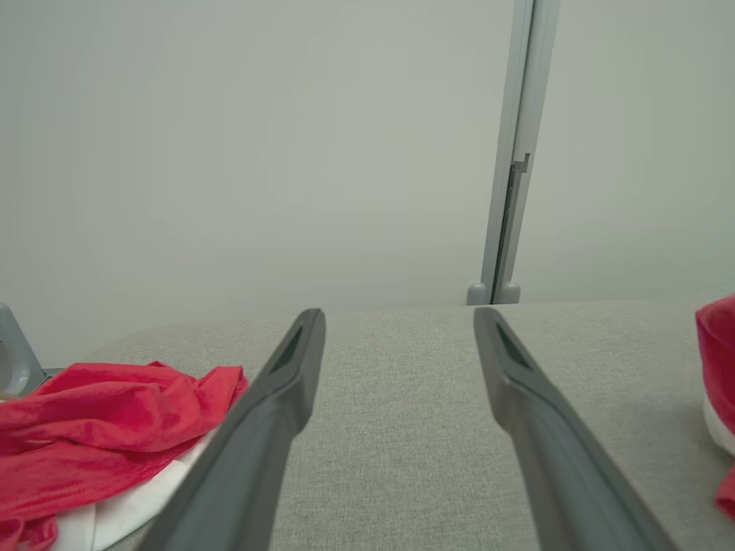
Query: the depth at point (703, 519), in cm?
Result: Approx. 19.0cm
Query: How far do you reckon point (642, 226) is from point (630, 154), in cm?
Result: Approx. 16.1cm
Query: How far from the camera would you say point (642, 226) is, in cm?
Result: Approx. 72.0cm
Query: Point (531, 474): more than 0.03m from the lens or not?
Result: Yes
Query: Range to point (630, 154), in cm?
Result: Approx. 65.9cm
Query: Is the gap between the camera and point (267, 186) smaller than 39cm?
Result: No
